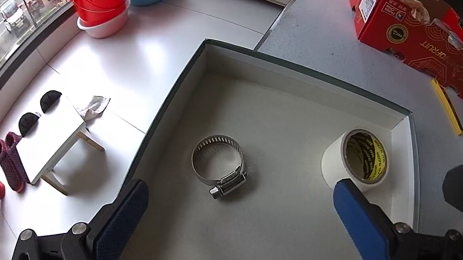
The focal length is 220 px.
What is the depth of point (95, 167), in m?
0.645
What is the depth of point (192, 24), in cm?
105.4
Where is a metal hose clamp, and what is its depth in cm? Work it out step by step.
Pixel: (233, 179)
Edge pixels: (204, 138), (236, 188)
Size in pixels = sqrt((236 - 204)**2 + (188 - 138)**2) = 59 px
Physical size ~ 4.1 cm
Distance from the camera = focal length * physical size / size in pixels = 220 * 4.1 / 59 = 15.3 cm
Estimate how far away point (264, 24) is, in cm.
109.9
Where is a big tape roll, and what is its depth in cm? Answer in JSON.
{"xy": [357, 155], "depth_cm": 16.6}
